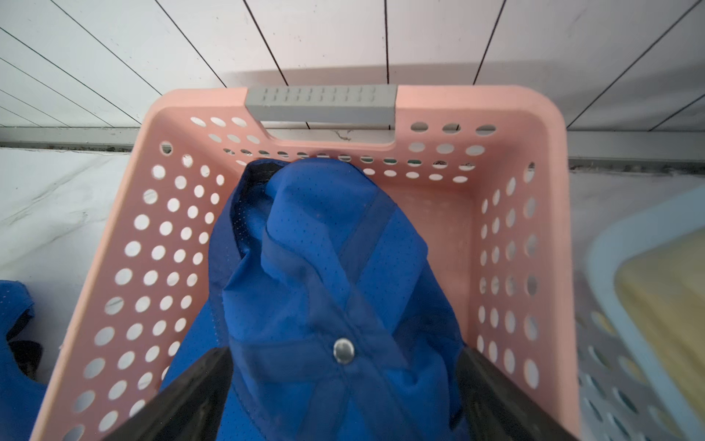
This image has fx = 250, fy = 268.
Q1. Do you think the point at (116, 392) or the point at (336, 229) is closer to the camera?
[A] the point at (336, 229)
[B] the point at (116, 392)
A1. A

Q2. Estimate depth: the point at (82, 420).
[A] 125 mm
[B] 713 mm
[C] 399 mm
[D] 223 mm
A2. A

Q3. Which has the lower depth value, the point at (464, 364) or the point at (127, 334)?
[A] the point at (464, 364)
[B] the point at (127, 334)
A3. A

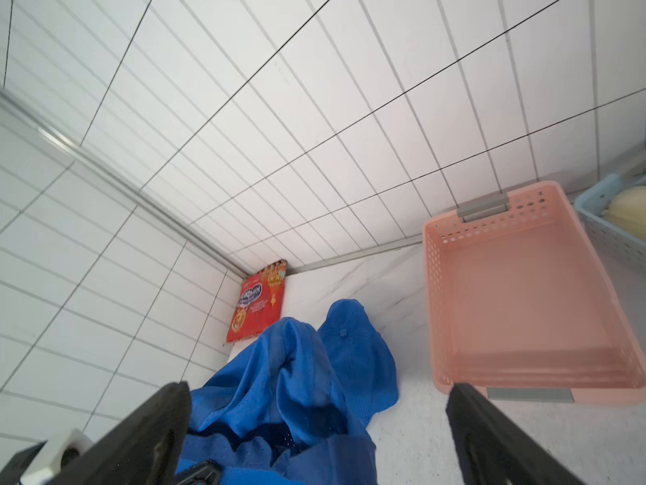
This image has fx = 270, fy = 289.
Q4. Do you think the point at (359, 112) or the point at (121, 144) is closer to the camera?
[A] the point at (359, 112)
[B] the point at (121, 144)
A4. A

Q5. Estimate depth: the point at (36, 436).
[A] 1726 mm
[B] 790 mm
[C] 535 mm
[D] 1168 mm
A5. C

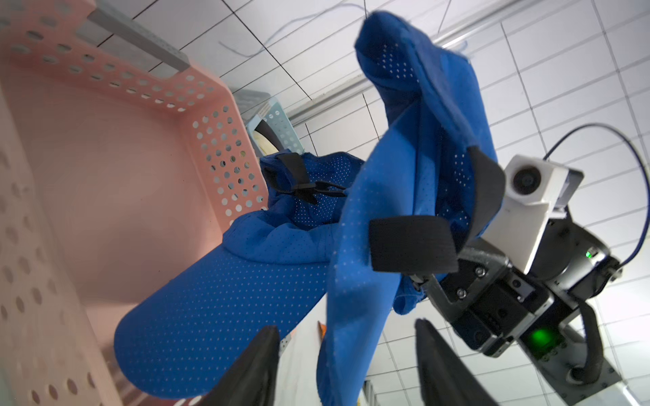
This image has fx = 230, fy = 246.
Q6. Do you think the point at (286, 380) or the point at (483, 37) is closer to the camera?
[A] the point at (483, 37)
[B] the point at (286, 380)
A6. B

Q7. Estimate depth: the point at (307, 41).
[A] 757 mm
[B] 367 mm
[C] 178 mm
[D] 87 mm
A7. B

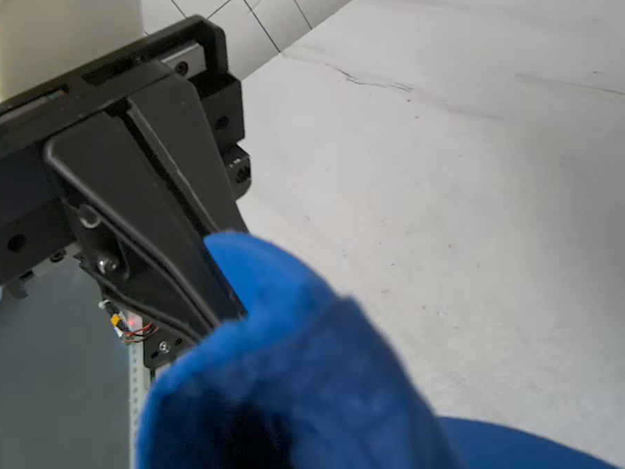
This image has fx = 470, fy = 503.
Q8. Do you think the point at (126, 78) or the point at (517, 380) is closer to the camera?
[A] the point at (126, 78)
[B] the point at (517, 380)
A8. A

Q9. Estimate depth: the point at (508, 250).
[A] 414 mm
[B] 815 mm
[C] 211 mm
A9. A

